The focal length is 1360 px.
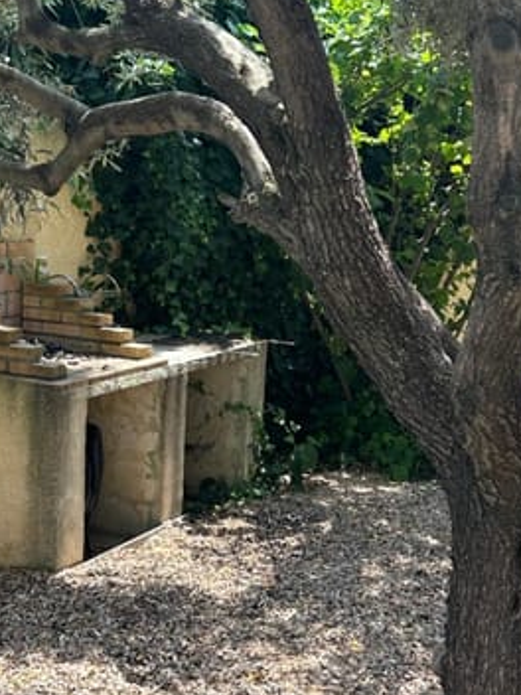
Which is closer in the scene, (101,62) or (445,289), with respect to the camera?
(101,62)

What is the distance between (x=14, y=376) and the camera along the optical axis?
7.41 metres

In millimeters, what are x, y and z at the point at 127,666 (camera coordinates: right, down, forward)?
(-606, 1449, 6104)

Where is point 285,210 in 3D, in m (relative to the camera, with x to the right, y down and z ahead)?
(0.07, -0.41, 4.06)

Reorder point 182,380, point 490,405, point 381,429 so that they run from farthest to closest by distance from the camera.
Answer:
1. point 381,429
2. point 182,380
3. point 490,405

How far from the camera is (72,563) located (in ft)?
24.7

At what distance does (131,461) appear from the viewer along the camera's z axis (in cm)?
853

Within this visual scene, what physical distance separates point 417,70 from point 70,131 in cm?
540

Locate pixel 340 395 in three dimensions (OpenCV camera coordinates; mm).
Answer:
(625, 380, 10627)

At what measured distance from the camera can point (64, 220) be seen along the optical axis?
919 cm

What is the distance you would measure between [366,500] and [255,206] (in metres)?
5.48

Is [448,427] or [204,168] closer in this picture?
[448,427]

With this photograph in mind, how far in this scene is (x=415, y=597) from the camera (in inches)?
288

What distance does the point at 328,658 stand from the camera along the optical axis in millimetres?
6288

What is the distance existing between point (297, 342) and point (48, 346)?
2.78 m

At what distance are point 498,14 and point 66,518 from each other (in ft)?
14.8

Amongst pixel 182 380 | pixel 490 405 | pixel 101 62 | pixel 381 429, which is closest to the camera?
pixel 490 405

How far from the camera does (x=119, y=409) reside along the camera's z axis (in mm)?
8544

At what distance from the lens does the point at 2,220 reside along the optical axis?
258 inches

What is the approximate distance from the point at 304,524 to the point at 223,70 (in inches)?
193

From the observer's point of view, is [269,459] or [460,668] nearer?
[460,668]

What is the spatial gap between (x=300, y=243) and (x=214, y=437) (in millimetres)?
5568

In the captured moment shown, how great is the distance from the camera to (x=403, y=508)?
30.0ft
